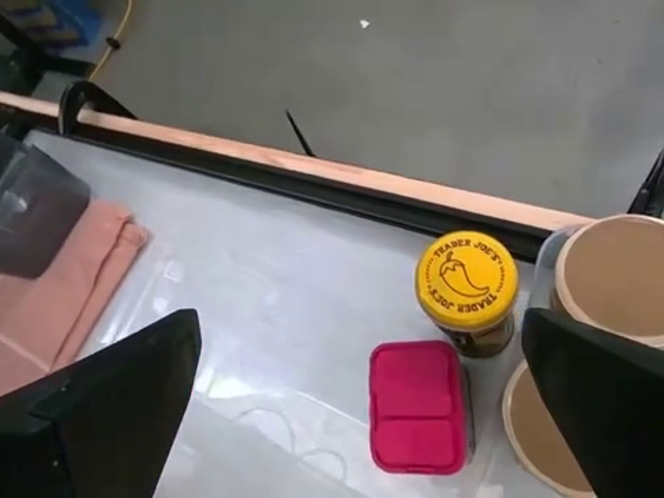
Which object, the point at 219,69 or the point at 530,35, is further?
the point at 219,69

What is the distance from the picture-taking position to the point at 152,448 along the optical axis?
82 mm

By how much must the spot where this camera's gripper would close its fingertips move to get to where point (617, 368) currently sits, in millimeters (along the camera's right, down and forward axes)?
(41, 1, -32)

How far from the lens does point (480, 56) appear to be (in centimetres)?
144.6

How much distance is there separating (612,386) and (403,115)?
1460mm

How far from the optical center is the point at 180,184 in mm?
476

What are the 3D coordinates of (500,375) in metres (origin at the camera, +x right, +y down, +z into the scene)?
(0.112, 0.085, 0.302)

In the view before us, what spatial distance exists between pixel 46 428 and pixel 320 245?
335 mm

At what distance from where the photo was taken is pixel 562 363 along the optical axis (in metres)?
0.092

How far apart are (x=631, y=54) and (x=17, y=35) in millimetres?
2771

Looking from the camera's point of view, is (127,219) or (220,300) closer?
(220,300)

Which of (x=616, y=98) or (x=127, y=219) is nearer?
(x=127, y=219)

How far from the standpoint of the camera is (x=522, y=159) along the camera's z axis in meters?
1.264

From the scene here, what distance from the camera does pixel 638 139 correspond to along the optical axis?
1.184 metres

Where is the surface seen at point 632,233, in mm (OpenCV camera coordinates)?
(132, -7, 198)

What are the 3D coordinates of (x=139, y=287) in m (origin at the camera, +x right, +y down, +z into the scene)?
(-0.192, 0.038, 0.441)

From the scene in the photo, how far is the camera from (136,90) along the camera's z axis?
2.002 metres

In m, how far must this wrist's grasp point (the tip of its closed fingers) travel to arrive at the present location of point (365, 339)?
0.240

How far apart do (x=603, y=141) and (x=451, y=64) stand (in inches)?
20.81

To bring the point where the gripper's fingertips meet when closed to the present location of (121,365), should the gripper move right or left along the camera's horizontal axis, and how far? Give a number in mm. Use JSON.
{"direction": "left", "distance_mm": 43}

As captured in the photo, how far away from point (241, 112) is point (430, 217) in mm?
1508

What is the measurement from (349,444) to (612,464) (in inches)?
10.32

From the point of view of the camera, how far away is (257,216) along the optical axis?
42.3 centimetres

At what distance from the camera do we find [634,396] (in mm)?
74

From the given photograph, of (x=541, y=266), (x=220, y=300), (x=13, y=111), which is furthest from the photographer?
(x=13, y=111)

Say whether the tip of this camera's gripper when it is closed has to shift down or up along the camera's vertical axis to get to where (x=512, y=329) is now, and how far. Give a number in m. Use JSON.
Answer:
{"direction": "down", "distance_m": 0.034}

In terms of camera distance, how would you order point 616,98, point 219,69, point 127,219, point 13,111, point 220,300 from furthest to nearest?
1. point 219,69
2. point 616,98
3. point 13,111
4. point 127,219
5. point 220,300
